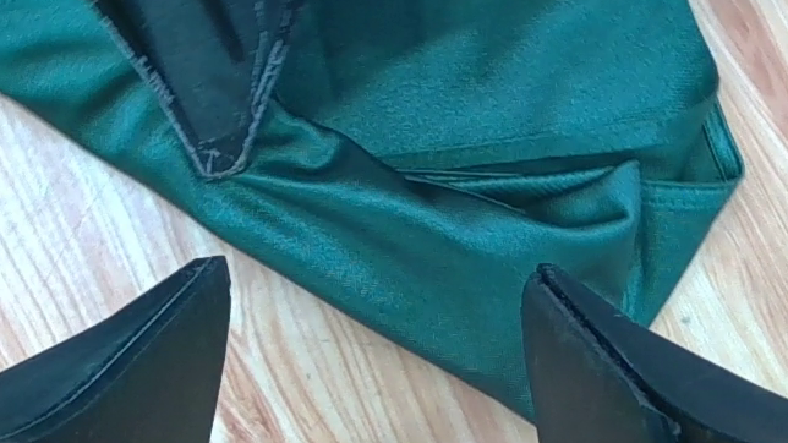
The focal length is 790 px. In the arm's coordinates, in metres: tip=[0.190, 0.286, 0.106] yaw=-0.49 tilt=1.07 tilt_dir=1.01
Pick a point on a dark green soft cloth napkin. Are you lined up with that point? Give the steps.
Dark green soft cloth napkin: pixel (496, 137)
Where the gripper would land, going straight down: (339, 303)
Offset right in the image ≈ 0.050 m
Offset up in the image ≈ 0.051 m
Image right, in the arm's axes = (cos(yaw), sin(yaw)) = (cos(-0.49), sin(-0.49)) = (0.882, -0.471)
Image up, in the arm's axes = (-sin(yaw), cos(yaw)) = (0.471, 0.882)
Move = offset right × image right + offset up × image up = 0.050 × (0.882, -0.471) + 0.051 × (0.471, 0.882) = (0.068, 0.021) m
Target = tip + move = (0.190, 0.286) + (0.068, 0.021) = (0.258, 0.307) m
Distance to move = √(0.068² + 0.021²) = 0.071 m
Lined up (within 0.02 m)? 0.071 ≥ 0.02, so no
